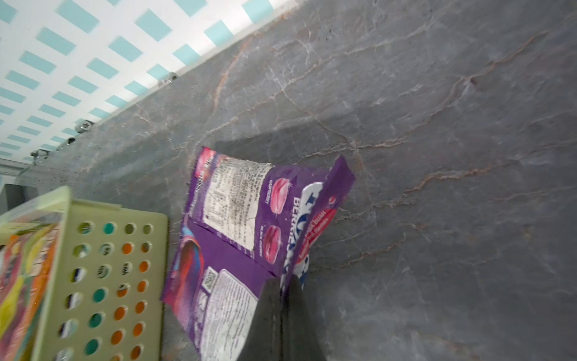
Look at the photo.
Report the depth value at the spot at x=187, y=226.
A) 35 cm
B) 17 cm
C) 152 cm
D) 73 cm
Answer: B
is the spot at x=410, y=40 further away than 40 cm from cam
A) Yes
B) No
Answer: B
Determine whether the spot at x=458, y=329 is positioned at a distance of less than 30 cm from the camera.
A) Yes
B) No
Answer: A
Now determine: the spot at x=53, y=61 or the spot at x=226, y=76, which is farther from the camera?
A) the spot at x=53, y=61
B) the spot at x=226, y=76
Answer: A
